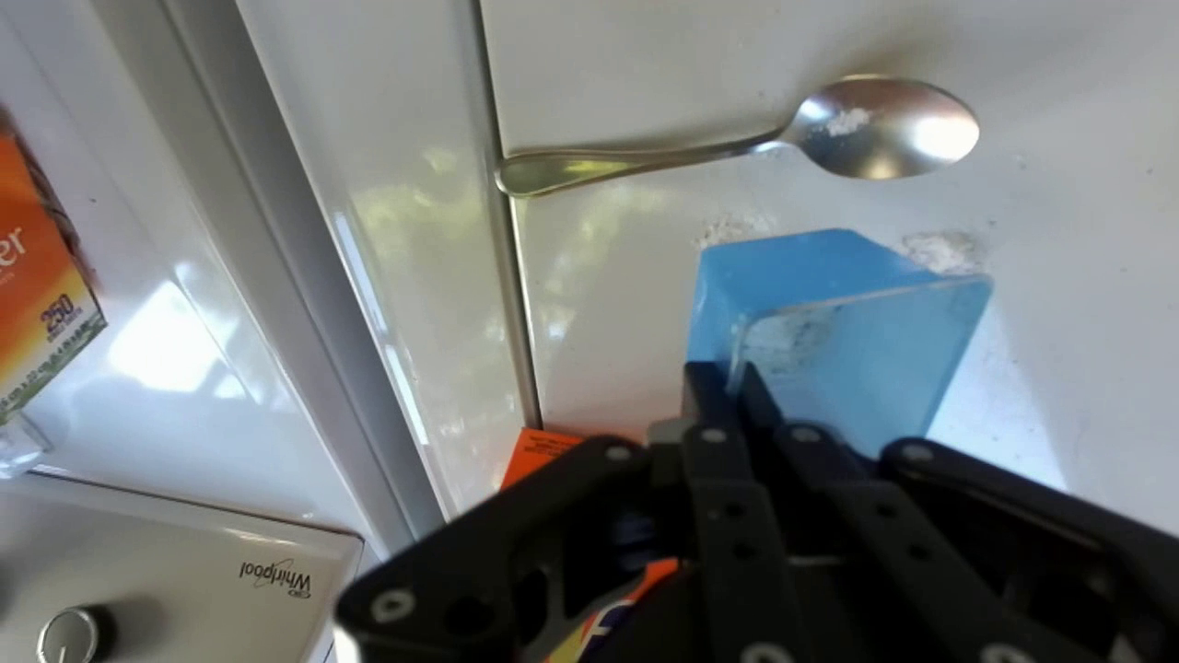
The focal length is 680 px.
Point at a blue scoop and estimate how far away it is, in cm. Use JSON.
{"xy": [857, 368], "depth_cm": 19.0}
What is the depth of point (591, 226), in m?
0.28
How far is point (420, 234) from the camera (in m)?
0.30
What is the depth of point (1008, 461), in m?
0.32
